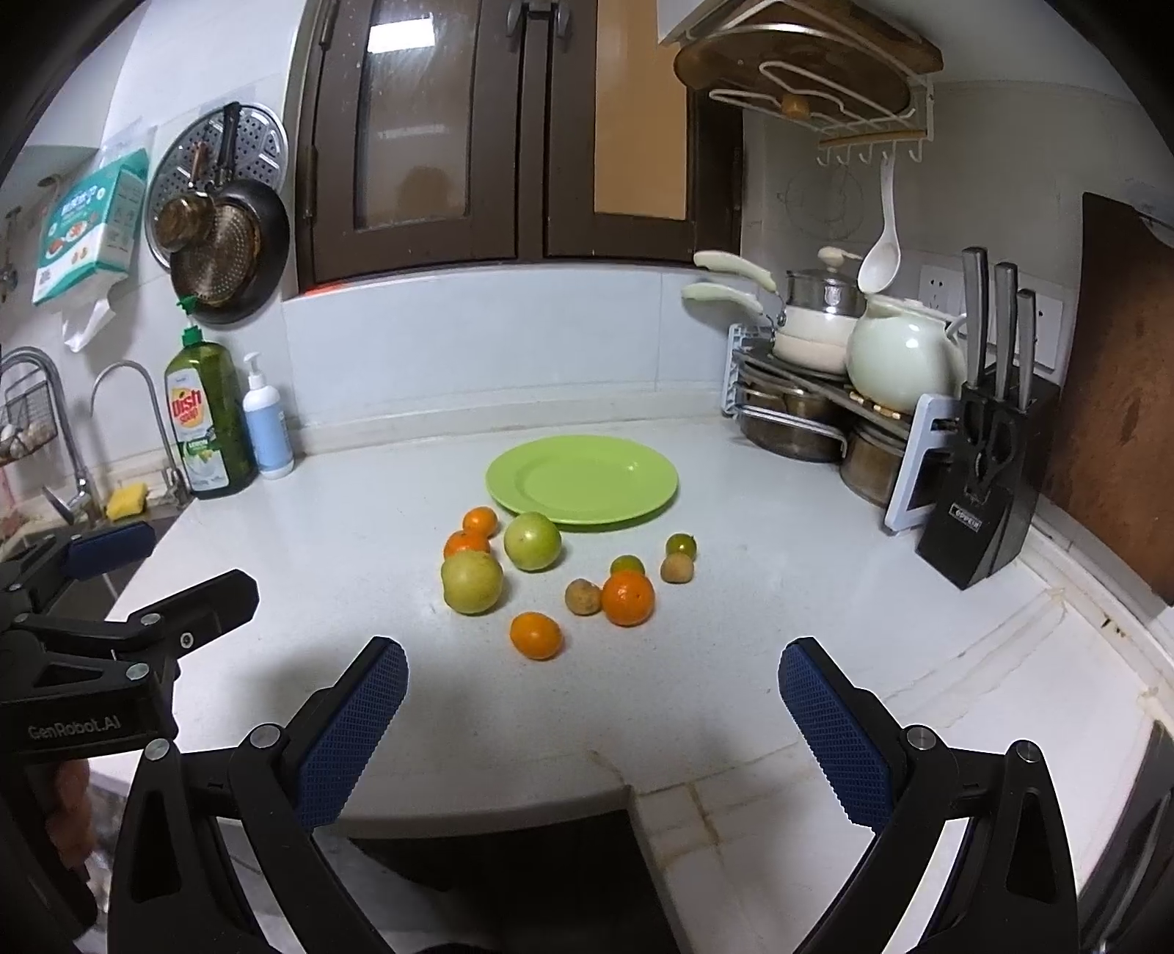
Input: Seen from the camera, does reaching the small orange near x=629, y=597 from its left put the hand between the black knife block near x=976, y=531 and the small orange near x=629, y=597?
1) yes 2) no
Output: 2
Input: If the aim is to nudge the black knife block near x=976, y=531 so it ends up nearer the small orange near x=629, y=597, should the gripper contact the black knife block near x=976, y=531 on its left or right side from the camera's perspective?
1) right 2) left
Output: 1
